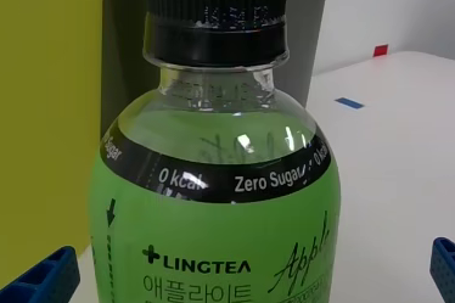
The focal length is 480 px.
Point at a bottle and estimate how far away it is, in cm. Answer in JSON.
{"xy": [214, 222], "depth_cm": 9.3}
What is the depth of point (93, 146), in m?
0.31
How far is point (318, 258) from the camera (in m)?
0.11
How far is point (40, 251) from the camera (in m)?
0.29
